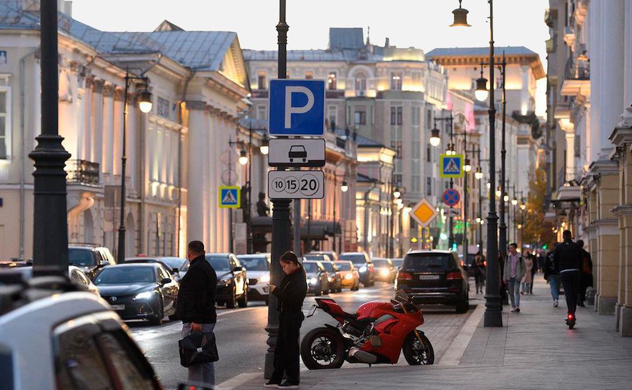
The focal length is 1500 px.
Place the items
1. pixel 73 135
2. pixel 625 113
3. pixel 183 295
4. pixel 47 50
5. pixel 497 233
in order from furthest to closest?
pixel 73 135
pixel 497 233
pixel 625 113
pixel 183 295
pixel 47 50

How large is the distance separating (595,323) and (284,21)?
16.4m

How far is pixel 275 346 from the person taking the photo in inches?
680

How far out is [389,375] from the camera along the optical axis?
60.8 ft

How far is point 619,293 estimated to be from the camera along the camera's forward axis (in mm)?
29430

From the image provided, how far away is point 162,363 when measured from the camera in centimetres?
2145

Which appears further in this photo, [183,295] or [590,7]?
[590,7]

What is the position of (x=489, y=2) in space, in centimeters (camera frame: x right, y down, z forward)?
(404, -448, 3498)

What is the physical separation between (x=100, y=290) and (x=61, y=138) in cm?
2012

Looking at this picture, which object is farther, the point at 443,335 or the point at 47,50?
the point at 443,335

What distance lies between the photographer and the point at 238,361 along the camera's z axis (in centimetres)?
2233

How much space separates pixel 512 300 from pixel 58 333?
1435 inches

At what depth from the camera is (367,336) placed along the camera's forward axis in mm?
20101

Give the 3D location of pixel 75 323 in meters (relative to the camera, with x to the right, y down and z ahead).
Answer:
(-0.74, 0.40, 4.64)

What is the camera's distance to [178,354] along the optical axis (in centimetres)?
2353

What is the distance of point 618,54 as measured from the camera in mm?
34971

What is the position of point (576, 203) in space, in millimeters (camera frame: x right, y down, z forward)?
(11209, 364, 64854)

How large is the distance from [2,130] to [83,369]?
57.3 meters

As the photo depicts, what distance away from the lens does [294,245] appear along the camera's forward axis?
18280mm

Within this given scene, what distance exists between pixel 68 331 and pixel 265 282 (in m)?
42.3

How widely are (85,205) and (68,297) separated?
59.6 meters

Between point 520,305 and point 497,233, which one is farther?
point 520,305

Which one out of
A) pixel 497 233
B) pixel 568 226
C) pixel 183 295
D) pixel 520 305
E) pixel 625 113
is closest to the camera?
pixel 183 295
